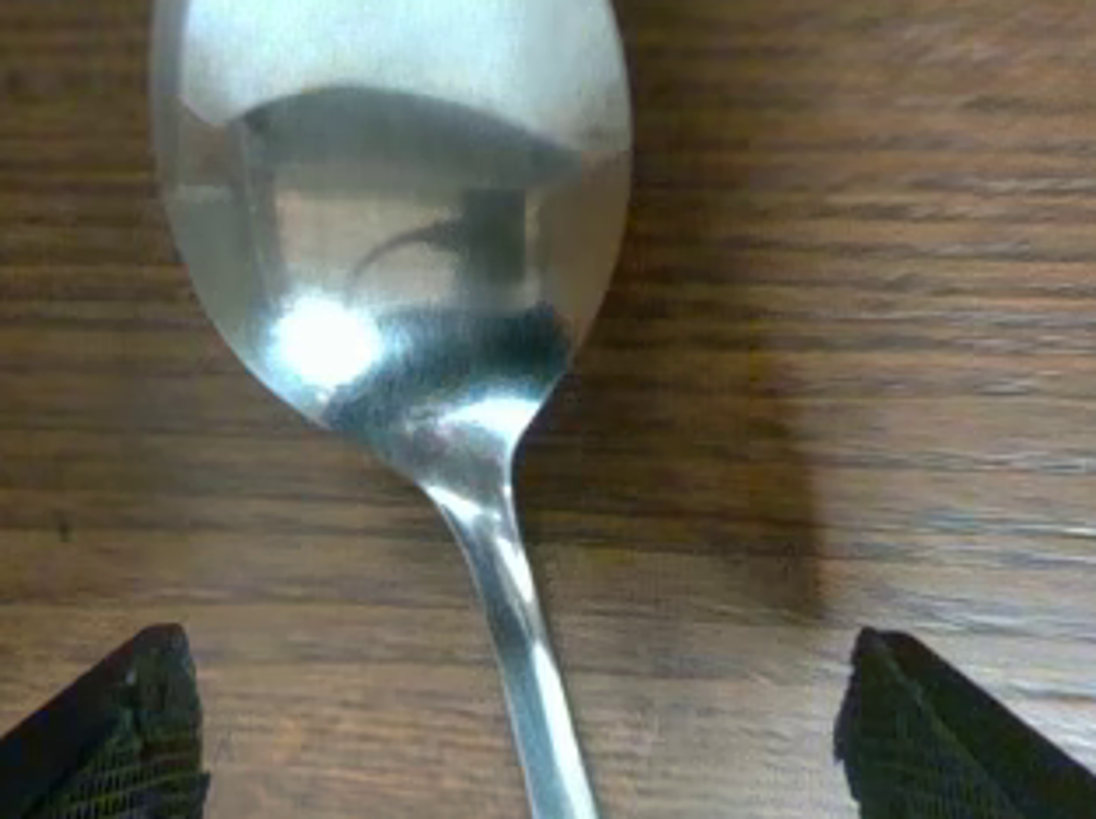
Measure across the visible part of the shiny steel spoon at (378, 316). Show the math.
True span ≈ 3.3 cm
Opposite edges: (208, 316), (593, 316)
Span in the image = 593 − 208 = 385 px
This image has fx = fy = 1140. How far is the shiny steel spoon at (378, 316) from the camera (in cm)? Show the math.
Depth = focal length × true span / span in the image = 1140 × 3.3 / 385 = 9.8 cm
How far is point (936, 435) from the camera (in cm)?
10.4
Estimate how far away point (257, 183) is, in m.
0.096
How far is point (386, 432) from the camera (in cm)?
9.7
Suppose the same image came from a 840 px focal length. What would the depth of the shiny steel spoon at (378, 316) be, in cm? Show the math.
Depth = focal length × true span / span in the image = 840 × 3.3 / 385 = 7.2 cm
